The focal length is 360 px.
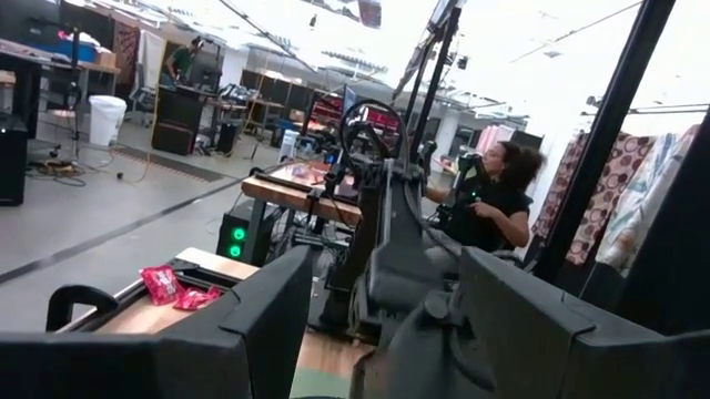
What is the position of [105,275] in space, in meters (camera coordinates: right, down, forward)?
(-1.549, 0.449, 2.194)

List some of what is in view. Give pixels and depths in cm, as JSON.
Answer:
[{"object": "person", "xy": [488, 200], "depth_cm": 202.9}]

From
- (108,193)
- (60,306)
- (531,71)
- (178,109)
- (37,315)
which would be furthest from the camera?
(178,109)

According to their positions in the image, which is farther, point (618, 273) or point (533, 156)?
point (618, 273)

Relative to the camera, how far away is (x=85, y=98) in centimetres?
460.0

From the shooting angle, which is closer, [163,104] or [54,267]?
[54,267]

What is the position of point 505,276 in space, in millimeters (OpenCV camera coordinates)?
(35, 17, 85)

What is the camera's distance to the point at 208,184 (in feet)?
14.986

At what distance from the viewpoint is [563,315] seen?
0.066 meters

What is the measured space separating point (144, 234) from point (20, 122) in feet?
4.136

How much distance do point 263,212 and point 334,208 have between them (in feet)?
1.345

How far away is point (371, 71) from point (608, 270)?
4.193 m

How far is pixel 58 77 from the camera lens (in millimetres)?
4285

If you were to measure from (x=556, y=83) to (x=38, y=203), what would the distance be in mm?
5716

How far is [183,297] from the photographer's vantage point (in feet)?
2.275

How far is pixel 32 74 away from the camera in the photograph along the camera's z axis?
3340mm

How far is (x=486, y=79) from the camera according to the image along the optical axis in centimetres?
503.2

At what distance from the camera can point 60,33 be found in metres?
3.845
